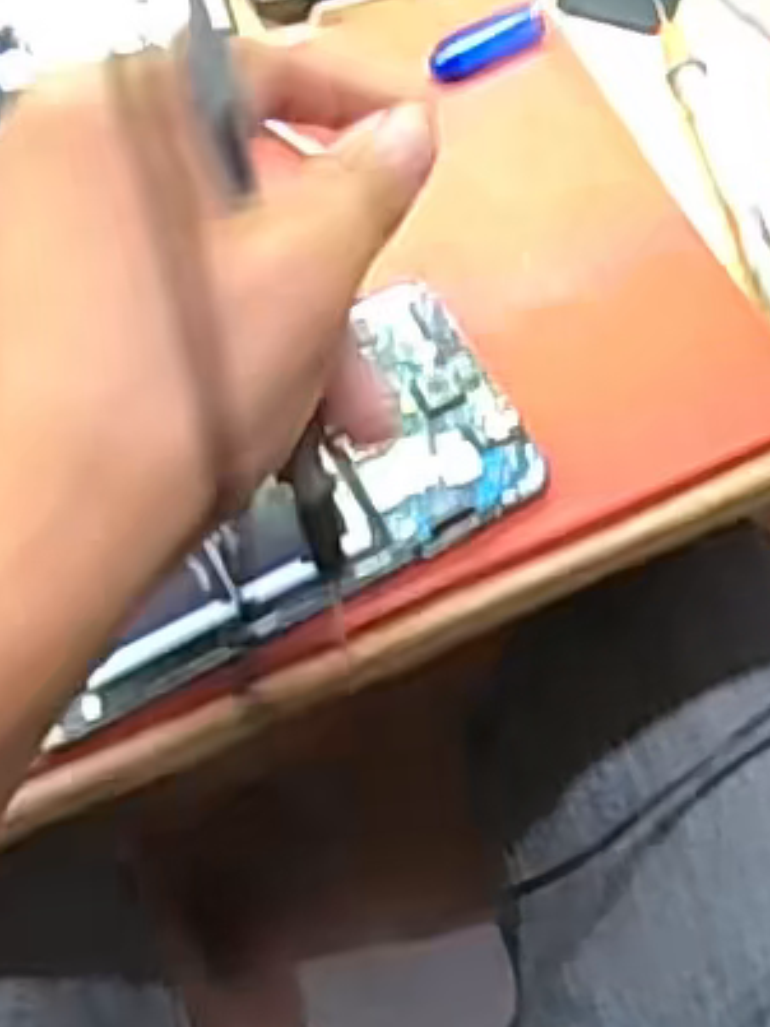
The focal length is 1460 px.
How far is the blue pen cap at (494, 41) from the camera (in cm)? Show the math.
Endpoints: (429, 72), (545, 21)
Actual size ~ 4.1 cm
Apparent size = sqrt((545 - 429)**2 + (72 - 21)**2) = 127 px
Distance = focal length * actual size / apparent size = 1460 * 4.1 / 127 = 47.1 cm
